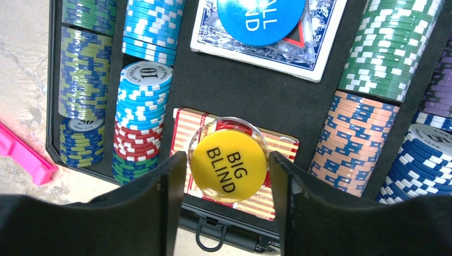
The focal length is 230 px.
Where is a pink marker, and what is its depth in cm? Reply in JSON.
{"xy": [26, 160], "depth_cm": 27.2}
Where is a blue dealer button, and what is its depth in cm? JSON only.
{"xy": [261, 13], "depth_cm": 13.0}
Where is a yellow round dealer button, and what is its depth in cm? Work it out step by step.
Location: (229, 165)
Edges: (218, 117), (240, 201)
Size in the image = √((240 − 218)² + (201 − 117)²) = 87 px
Physical size ≈ 6.0 cm
Depth = focal length × physical size ÷ size in the image = 230 × 6.0 ÷ 87 = 15.9 cm
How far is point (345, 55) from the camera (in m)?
0.14
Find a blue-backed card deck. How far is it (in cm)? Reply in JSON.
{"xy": [213, 37], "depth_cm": 15.2}
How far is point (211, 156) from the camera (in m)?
0.15
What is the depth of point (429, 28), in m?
0.12
